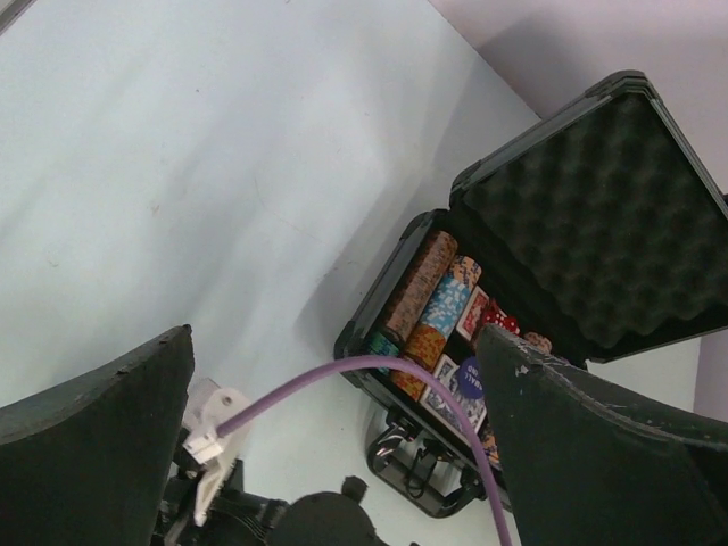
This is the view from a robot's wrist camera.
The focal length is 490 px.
i need the depth for pixel (645, 370)
Give it in cm. Answer: 83.1 centimetres
Could you estimate how far pixel (112, 408) is from the camera? Give it in cm. Answer: 9.2 centimetres
Which is closer to the camera if you compare pixel (421, 225) and pixel (55, 84)? Answer: pixel (55, 84)
I'd like the distance from the camera to pixel (82, 520). Give it in cm. Answer: 8.2 centimetres
what depth is pixel (559, 378) at
Give it in cm. Answer: 9.9 centimetres
